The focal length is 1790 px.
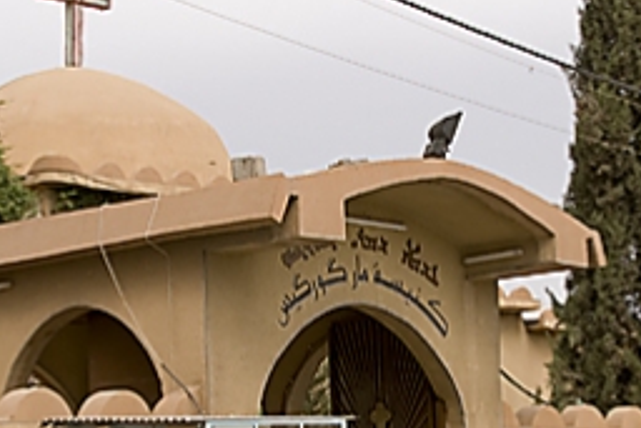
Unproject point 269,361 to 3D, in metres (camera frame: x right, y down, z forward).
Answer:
(-0.40, 1.15, 13.95)

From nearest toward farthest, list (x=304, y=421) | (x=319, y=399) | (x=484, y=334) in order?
(x=304, y=421)
(x=484, y=334)
(x=319, y=399)

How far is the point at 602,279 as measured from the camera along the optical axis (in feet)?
82.4

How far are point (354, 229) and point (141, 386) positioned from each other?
11.6 feet

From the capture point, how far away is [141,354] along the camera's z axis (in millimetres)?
17261

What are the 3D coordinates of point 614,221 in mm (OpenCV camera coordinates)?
(4158, 107, 25363)

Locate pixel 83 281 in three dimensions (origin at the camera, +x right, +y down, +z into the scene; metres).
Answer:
(-1.89, 0.54, 14.36)

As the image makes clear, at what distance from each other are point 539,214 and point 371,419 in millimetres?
2724

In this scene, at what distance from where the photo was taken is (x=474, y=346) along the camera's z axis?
15.8 m

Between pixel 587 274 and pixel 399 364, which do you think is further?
pixel 587 274

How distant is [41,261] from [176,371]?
165 cm

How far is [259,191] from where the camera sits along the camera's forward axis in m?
12.9

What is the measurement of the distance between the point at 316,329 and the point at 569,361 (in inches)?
357

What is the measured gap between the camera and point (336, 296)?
1459 cm

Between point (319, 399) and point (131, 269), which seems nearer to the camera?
point (131, 269)

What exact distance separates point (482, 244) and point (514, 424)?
2058mm

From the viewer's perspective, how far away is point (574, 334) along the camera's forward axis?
990 inches

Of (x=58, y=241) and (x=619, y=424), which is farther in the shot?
(x=619, y=424)

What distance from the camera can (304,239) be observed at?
1299cm

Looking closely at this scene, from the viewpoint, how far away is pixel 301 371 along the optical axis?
17.8 metres

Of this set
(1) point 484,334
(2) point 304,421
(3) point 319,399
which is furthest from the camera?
(3) point 319,399

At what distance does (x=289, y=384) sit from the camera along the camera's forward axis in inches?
702

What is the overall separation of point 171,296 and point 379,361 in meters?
3.30
